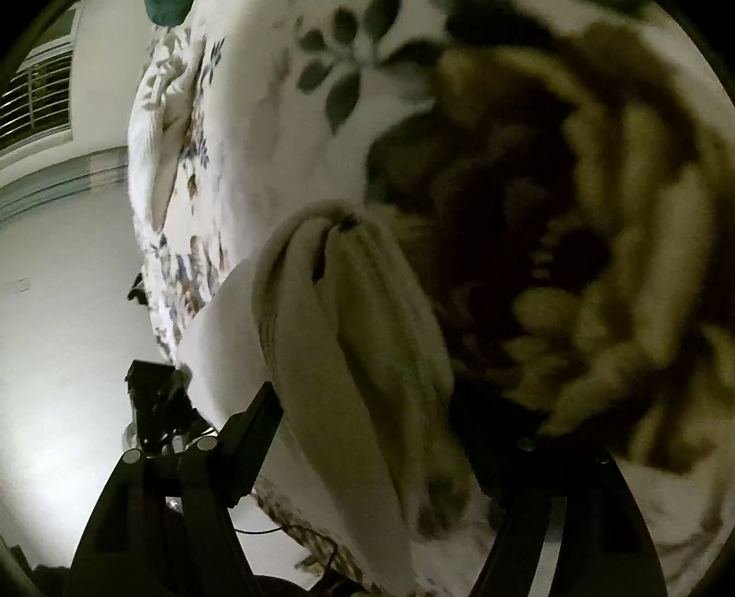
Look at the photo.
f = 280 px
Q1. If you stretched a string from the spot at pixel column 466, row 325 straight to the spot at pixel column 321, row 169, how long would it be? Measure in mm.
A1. I'd say 95 mm.

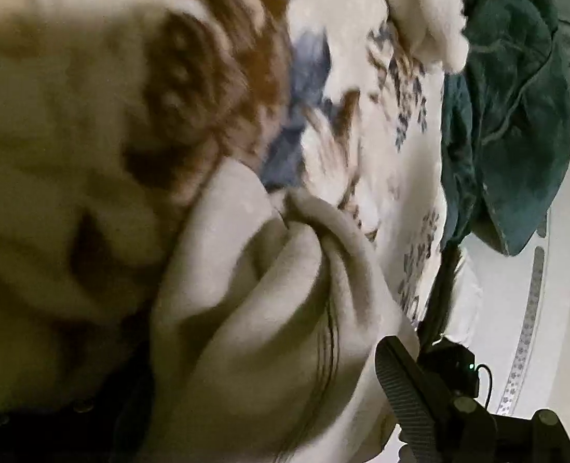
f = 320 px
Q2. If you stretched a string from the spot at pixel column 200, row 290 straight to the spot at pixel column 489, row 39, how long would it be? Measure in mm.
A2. I'd say 681 mm.

